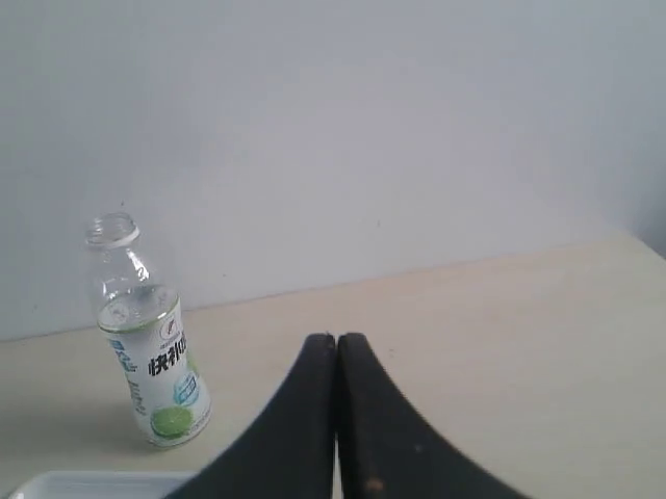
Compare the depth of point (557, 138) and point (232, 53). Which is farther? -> Point (557, 138)
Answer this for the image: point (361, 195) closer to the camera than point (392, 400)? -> No
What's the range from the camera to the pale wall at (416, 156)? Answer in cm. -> 61.5 cm
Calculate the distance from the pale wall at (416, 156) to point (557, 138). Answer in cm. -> 16.9 cm
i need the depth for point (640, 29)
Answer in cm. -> 55.8 cm
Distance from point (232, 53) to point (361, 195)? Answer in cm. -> 22.3 cm
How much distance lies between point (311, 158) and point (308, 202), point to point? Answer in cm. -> 5.8 cm
